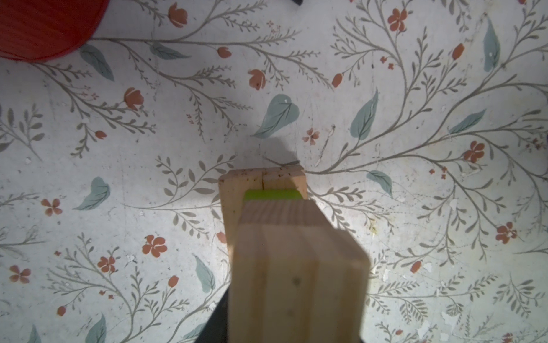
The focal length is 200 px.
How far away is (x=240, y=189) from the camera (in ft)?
0.365

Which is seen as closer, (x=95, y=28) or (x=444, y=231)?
(x=95, y=28)

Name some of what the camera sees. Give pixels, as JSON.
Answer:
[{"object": "lime green block", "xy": [271, 194]}, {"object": "pale wood block", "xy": [300, 272]}]

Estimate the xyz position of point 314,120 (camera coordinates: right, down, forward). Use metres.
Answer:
(0.027, -0.032, 0.135)

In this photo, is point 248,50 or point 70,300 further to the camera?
point 70,300

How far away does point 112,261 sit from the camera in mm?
145

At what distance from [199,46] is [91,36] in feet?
0.198

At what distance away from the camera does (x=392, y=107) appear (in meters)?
0.137

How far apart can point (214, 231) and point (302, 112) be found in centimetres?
10.0

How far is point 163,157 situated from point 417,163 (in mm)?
180

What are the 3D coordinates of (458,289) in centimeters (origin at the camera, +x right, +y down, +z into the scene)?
(16.0, 9.6, 16.9)

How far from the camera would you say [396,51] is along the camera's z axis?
130mm

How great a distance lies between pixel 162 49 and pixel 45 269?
0.164m

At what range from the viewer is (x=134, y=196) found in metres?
0.137

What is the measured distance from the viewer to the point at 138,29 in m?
0.119

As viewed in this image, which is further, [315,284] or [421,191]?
[421,191]

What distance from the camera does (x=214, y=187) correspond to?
139 millimetres

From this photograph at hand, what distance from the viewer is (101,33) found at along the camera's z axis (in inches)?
4.67
